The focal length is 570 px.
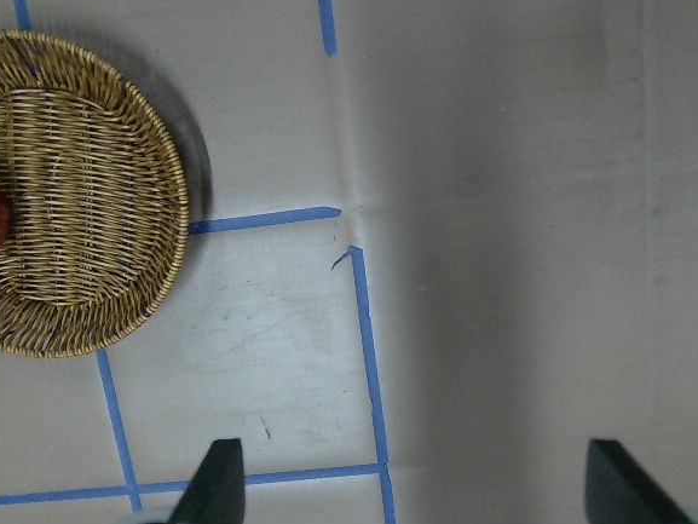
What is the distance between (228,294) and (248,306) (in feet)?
0.067

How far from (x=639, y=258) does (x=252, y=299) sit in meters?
0.324

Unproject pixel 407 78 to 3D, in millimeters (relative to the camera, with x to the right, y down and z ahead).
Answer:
(45, -142, 439)

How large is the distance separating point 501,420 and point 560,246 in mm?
163

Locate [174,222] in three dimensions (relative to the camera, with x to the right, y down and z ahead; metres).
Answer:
(-0.136, -0.031, 0.448)

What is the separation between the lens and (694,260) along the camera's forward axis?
1.492ft

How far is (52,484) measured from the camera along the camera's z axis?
54.0 cm

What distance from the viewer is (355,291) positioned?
0.479 metres

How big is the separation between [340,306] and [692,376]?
12.18 inches

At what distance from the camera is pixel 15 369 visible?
516 millimetres

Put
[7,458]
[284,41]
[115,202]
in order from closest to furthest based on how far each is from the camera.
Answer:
[284,41] < [115,202] < [7,458]

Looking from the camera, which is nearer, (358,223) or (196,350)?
(358,223)

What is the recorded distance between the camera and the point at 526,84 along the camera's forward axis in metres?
0.434

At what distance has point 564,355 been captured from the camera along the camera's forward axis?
18.86 inches

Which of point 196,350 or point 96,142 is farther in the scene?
point 196,350

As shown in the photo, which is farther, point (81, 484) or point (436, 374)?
point (81, 484)

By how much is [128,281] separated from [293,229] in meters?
0.147

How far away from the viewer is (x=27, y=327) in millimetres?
479

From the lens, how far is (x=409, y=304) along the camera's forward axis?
479 mm

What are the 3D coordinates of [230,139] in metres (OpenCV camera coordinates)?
(-0.095, -0.098, 0.459)

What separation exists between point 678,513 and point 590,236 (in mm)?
386

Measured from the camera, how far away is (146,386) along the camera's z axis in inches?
20.13

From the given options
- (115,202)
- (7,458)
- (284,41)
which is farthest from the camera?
(7,458)
